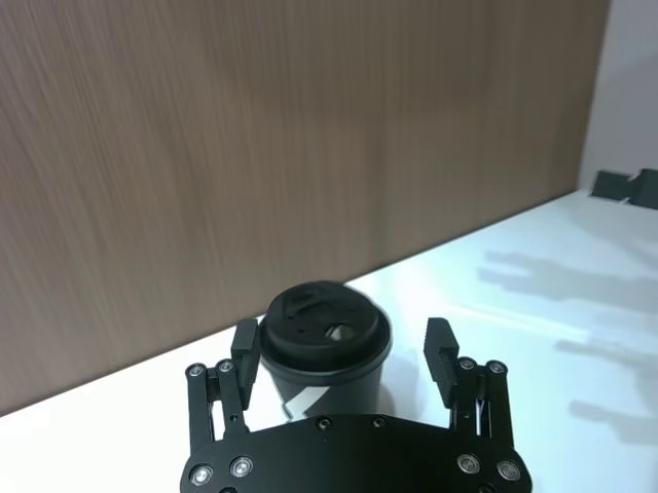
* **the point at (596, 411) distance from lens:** 0.35 meters
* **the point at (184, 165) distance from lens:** 0.37 meters
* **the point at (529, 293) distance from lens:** 0.53 meters
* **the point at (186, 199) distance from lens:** 0.38 meters
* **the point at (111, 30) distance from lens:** 0.31 meters
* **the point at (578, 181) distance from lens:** 0.82 meters
